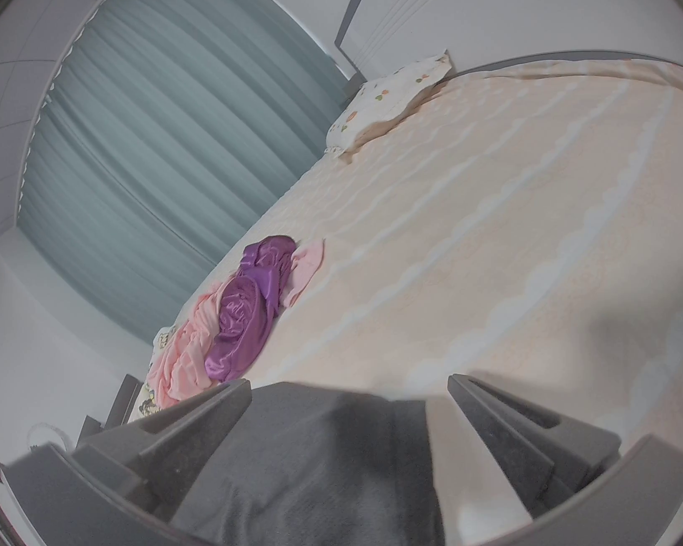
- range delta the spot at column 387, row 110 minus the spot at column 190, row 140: -25.7 in
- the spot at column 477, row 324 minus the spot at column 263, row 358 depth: -5.0 in
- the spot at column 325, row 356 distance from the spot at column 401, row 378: 2.9 in
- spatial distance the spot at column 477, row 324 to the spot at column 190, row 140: 70.1 in
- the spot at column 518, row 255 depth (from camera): 4.3 in
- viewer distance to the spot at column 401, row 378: 4.7 in
